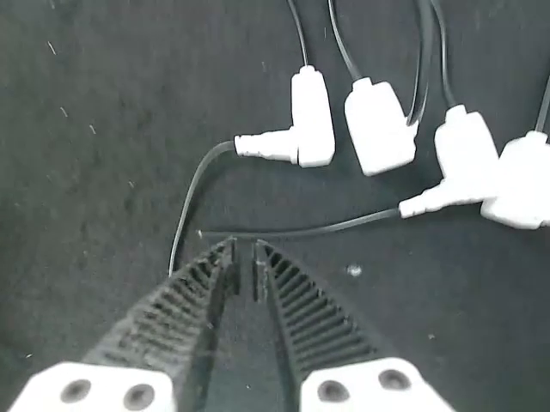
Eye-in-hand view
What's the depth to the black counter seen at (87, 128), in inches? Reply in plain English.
The distance between the lens and the black counter seen at (87, 128) is 10.1 in.
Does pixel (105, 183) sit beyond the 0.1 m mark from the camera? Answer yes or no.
yes
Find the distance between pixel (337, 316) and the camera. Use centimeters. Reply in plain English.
From the lens, pixel (337, 316) is about 9.5 cm away.
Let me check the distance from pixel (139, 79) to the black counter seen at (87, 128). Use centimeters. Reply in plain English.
The distance from pixel (139, 79) to the black counter seen at (87, 128) is 4.7 cm.
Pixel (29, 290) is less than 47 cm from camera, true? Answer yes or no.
yes
